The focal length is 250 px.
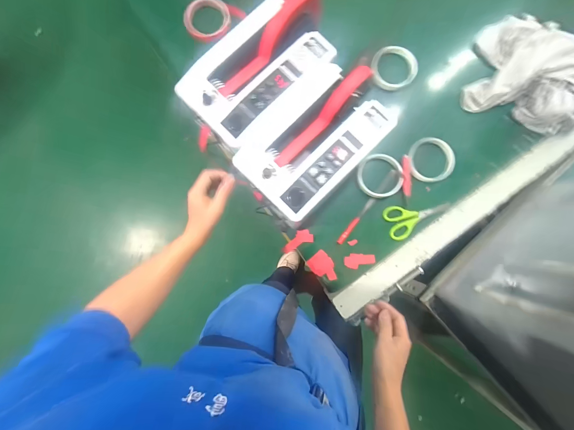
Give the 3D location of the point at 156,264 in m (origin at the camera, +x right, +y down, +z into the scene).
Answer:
(-0.182, 0.070, 0.354)

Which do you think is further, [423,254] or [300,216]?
[423,254]

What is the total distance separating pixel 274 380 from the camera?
22.8cm

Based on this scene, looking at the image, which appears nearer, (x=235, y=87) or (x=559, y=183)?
(x=235, y=87)

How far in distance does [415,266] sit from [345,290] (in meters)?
0.141

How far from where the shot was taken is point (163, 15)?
72.2 cm

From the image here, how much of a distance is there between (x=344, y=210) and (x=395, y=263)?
0.140 meters

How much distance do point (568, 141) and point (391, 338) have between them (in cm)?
52.7

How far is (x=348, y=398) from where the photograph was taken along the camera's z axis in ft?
1.237

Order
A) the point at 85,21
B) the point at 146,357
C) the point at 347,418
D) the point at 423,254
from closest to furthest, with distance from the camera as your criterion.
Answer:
1. the point at 347,418
2. the point at 423,254
3. the point at 146,357
4. the point at 85,21

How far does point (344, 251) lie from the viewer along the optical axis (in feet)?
1.610

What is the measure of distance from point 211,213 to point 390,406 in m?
0.371

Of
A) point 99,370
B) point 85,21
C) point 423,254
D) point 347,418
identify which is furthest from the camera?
point 85,21

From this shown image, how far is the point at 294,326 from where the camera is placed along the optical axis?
0.401m

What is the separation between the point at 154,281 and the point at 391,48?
1.944ft

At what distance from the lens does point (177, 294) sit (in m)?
0.812

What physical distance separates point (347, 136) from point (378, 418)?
395 millimetres

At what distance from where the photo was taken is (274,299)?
0.477 meters

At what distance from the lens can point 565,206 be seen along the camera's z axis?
1.374 ft

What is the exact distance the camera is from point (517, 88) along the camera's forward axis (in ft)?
1.539

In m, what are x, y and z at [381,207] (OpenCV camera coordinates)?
(0.183, -0.015, 0.492)

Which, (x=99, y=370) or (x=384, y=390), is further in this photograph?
(x=384, y=390)

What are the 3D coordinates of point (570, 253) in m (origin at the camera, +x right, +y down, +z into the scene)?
(0.392, 0.054, 0.350)
